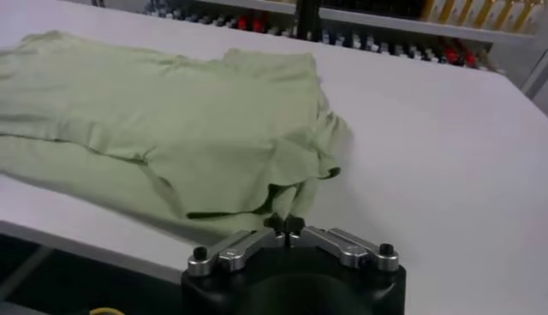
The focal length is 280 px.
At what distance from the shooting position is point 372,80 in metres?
0.526

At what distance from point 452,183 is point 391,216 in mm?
106

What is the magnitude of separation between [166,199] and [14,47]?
471 millimetres

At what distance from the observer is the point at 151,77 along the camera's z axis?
0.458m

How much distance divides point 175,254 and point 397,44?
58.98 inches

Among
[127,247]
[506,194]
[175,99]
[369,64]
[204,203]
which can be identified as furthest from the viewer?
[369,64]

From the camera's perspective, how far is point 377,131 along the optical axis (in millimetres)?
403

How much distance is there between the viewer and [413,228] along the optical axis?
281 millimetres

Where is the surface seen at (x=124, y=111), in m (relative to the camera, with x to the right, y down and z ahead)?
(-0.207, -0.067, 0.383)

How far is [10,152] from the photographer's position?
0.315 metres

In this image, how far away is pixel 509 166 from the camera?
1.212 ft

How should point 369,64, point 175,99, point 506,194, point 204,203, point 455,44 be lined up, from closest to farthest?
point 204,203 < point 506,194 < point 175,99 < point 369,64 < point 455,44

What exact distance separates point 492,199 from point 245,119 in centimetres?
31.4

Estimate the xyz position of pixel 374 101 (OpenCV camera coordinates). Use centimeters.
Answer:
(16.1, -9.8, 46.7)

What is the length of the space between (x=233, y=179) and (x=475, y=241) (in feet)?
0.818

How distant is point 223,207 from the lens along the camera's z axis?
278mm

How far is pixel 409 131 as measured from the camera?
0.410 metres

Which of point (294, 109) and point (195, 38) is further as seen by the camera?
point (195, 38)

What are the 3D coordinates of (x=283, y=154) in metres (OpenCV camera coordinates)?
(0.008, -0.007, 0.329)

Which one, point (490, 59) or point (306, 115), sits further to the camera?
point (490, 59)

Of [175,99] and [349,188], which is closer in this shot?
[349,188]

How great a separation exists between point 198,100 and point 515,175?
1.430 ft

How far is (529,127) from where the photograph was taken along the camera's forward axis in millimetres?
448
